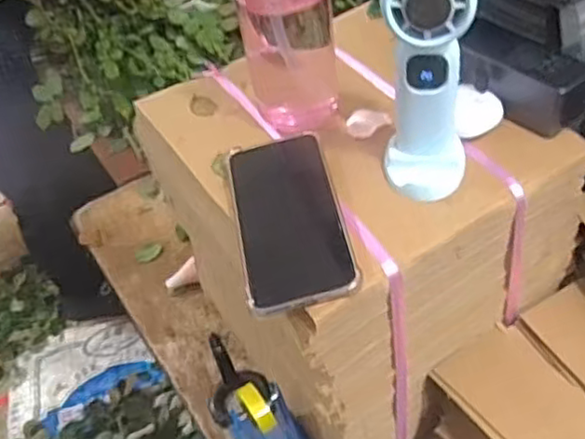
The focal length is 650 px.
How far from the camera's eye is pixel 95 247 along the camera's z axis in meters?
0.952

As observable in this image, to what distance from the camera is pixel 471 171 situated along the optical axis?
511 mm

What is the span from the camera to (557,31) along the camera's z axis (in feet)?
1.767

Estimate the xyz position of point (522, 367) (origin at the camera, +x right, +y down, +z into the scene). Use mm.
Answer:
(207, 133, 560)

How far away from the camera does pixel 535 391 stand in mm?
542

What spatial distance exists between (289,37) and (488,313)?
29.8 centimetres

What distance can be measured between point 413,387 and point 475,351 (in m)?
0.066

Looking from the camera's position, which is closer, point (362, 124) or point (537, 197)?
point (537, 197)

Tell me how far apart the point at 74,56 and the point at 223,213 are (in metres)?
0.804

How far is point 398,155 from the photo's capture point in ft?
1.679

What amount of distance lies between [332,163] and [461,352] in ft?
0.687

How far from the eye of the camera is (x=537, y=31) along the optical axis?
1.809 feet

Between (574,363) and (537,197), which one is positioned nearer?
(537,197)

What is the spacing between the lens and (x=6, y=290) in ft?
7.029

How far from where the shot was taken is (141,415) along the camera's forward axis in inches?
66.12

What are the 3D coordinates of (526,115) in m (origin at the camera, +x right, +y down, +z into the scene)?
(0.202, -0.089, 0.541)

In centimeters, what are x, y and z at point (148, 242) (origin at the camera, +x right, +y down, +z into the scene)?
(-19.5, 3.4, 95.0)

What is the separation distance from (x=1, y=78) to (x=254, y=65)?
1.015m

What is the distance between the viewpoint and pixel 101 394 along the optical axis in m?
1.825
